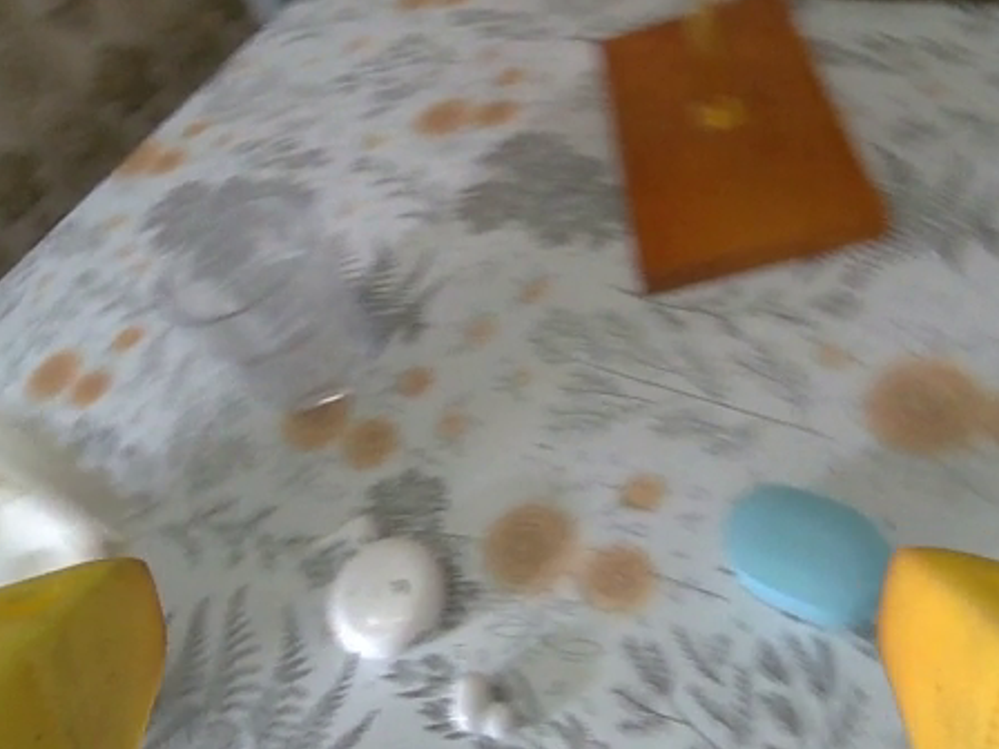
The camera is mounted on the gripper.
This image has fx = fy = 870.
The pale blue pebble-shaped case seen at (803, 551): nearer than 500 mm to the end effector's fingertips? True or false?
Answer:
True.
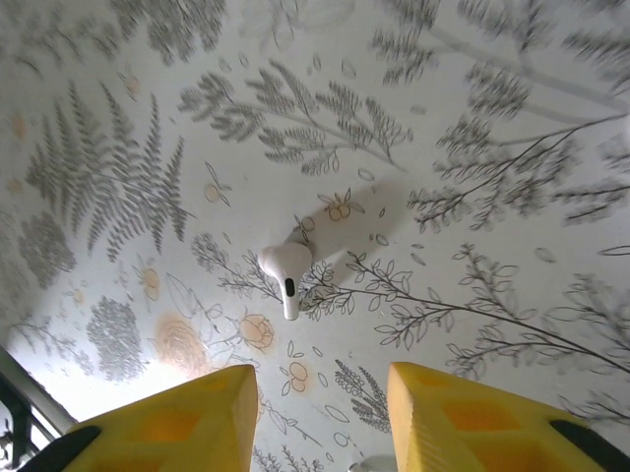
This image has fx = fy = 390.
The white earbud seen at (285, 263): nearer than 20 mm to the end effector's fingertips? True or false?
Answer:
False.
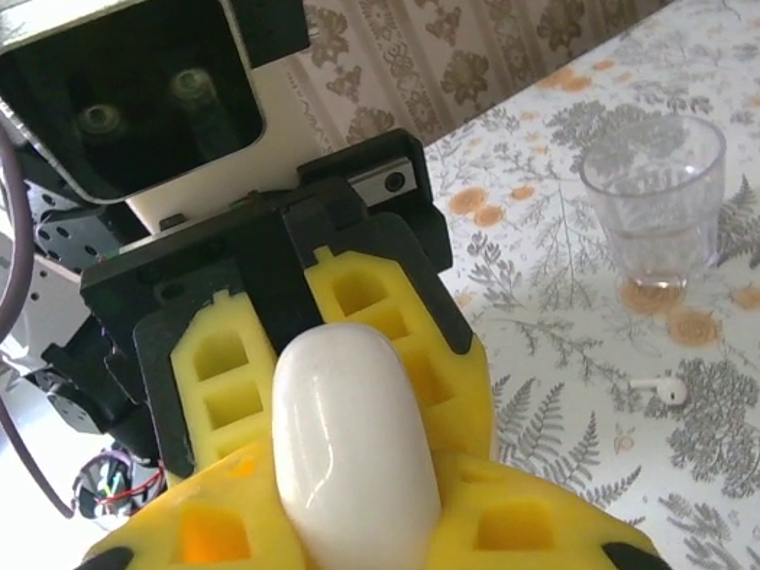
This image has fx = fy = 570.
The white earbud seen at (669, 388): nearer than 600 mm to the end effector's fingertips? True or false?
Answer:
True.
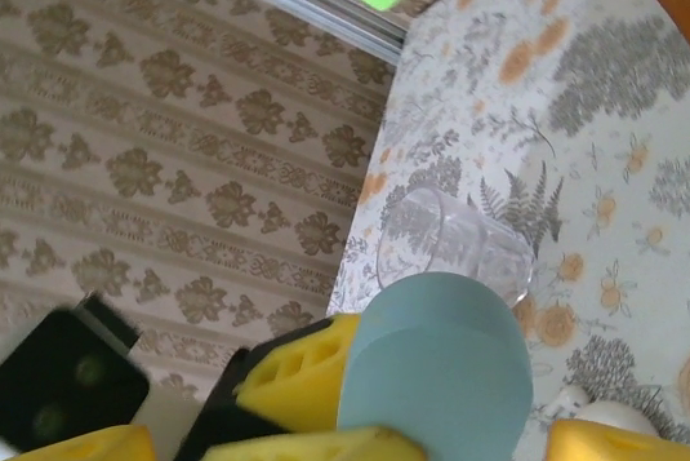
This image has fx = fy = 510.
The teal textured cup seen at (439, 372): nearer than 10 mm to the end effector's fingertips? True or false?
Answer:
False.
